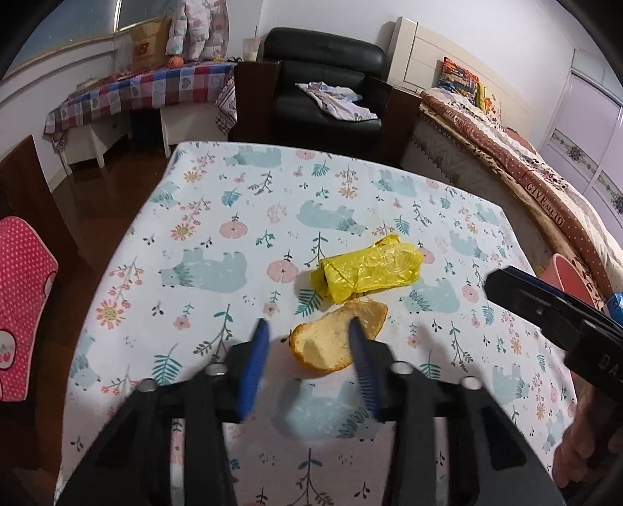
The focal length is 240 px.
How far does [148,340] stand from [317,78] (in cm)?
153.9

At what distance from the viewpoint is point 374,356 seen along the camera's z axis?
0.087 metres

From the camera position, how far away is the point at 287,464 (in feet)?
0.312

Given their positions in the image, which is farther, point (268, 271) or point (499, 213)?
point (499, 213)

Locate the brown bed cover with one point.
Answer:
[545, 202]

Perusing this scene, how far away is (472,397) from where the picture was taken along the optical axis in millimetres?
56

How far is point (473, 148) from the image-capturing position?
68.5 centimetres

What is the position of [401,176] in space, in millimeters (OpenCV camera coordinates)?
(122, -119, 291)

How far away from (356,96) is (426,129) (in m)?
0.458

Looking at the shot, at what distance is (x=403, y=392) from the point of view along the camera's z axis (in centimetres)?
6.8

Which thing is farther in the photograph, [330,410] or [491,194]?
[491,194]

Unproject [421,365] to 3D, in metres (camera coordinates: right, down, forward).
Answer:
(0.078, 0.071, 0.145)

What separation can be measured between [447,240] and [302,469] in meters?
0.256

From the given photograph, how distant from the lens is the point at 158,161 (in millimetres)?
1066

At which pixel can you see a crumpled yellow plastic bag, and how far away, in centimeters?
[368,273], 16.8 centimeters

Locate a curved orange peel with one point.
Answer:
(335, 339)

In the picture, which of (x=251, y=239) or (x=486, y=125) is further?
(x=486, y=125)

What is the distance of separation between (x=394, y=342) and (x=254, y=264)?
11.6 centimetres

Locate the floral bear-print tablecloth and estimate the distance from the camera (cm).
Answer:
(218, 241), 18.1 cm

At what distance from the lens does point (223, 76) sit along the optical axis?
787 mm

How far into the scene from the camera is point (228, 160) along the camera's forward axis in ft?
0.817
